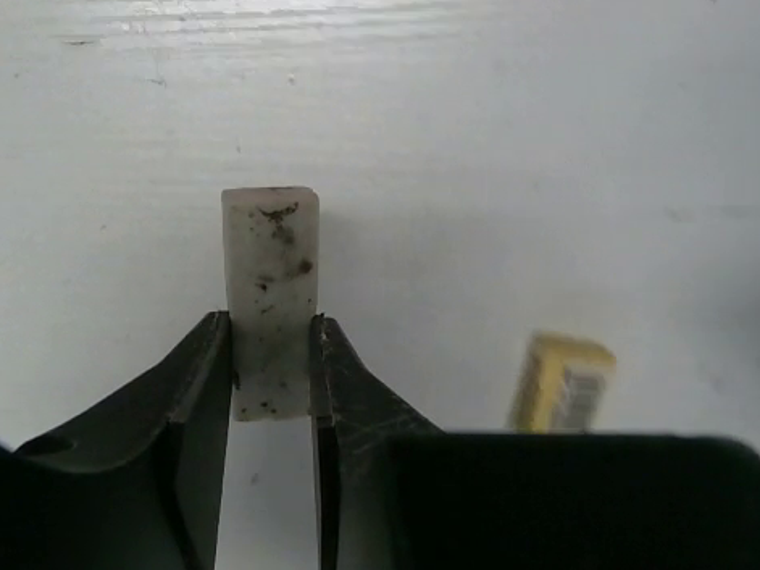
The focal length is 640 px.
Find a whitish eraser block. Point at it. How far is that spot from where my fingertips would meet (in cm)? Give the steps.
Where the fingertips would meet: pixel (271, 331), depth ≈ 14.9 cm
Whitish eraser block: pixel (270, 262), depth ≈ 13.2 cm
Ahead = object depth - fingertip depth = 13.2 - 14.9 = -1.7 cm
Right of the fingertips ≈ 0.0 cm
Down from the fingertips ≈ -1.6 cm
Distance = √(ahead² + right² + down²) = √((-1.7)² + 0.0² + (-1.6)²) = 2.3 cm
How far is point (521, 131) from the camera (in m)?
0.183
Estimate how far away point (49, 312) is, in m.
0.196
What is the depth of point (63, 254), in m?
0.192
